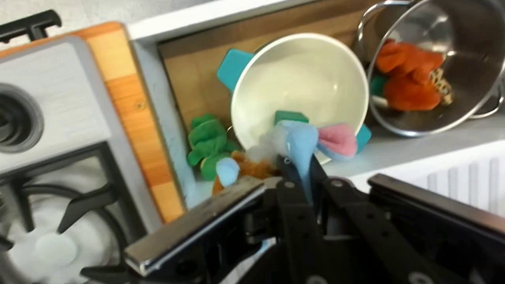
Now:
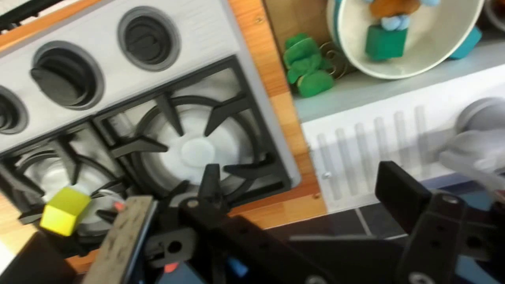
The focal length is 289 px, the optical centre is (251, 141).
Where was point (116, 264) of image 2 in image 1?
on the gripper
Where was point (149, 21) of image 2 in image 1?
[3, 100]
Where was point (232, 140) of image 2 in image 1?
[96, 236]
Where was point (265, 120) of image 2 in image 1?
[140, 215]
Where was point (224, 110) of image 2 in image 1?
[86, 203]
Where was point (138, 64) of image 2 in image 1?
out of view
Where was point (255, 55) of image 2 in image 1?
[133, 142]
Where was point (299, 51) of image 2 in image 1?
[203, 132]
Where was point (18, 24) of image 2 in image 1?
out of view
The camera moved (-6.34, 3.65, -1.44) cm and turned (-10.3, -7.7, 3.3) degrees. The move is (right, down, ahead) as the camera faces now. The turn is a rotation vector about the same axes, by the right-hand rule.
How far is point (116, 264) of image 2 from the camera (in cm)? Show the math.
In image 1: it moves with the camera, so can't triangulate
Depth ~ 8.1 cm
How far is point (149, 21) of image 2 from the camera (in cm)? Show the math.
In image 1: (3, 100)
Lens distortion: small
Corrected for the turn = (3, 100) rotated by (10.3, 7.7, -3.3) degrees = (53, 65)
Parallax in x = 53 - 149 = -96 px
Pixels from centre = 53 - 251 = -198 px
Depth = (focal length * move right - pixels from centre * move ahead) / parallax = (289 * (-6.34) - (-198) * (-1.44)) / (-96) = (-1832.26 - 285.12) / (-96) = -2117.38 / (-96) = 22.1 cm
